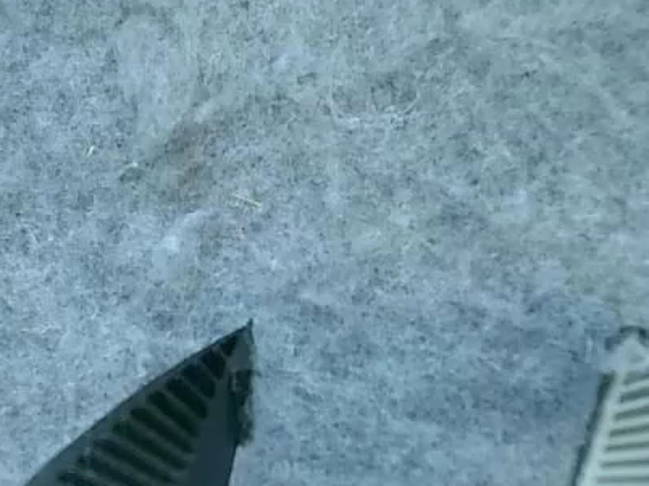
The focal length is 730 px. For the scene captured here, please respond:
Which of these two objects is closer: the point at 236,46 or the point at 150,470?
the point at 150,470

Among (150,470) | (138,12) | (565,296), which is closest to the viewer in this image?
(150,470)

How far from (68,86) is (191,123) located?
31 millimetres

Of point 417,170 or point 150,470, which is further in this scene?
point 417,170

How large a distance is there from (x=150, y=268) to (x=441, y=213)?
0.059 m

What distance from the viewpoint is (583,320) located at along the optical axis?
12.6cm

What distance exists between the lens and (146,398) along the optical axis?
0.107 m

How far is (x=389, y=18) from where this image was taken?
0.137m

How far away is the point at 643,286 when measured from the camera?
4.87 inches

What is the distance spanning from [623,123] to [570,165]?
0.035ft

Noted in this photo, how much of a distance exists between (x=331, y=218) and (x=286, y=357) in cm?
2.8

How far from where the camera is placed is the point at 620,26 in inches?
5.01

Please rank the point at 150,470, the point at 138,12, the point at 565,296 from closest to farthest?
the point at 150,470 < the point at 565,296 < the point at 138,12

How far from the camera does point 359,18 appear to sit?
0.139 metres

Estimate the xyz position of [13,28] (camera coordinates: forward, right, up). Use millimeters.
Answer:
(160, -70, 48)

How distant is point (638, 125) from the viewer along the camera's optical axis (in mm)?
126

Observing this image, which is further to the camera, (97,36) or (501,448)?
(97,36)

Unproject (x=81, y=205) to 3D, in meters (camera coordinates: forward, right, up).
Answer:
(0.152, -0.052, 0.008)

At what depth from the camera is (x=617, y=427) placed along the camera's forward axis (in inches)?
3.70

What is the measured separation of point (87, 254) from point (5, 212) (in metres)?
0.024

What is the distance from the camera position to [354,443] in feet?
0.440

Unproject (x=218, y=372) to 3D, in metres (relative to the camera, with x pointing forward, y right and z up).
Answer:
(0.120, -0.017, -0.021)

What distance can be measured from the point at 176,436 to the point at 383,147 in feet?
0.212
